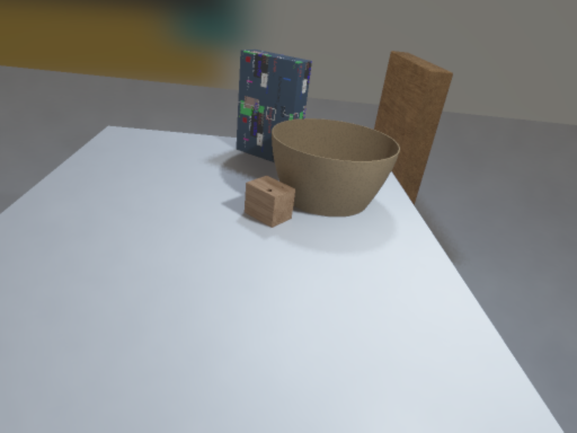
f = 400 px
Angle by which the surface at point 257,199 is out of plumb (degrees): 0
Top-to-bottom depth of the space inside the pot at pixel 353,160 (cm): 13.1
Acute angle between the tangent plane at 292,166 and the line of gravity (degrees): 12
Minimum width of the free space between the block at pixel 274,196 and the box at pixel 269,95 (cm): 21.3
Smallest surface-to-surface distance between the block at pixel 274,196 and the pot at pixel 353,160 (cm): 1.8
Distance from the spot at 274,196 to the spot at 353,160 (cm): 30.1
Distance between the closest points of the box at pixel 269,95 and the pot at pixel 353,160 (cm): 3.8
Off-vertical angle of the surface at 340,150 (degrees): 16
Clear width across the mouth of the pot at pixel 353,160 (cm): 25.3
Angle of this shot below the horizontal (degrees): 29
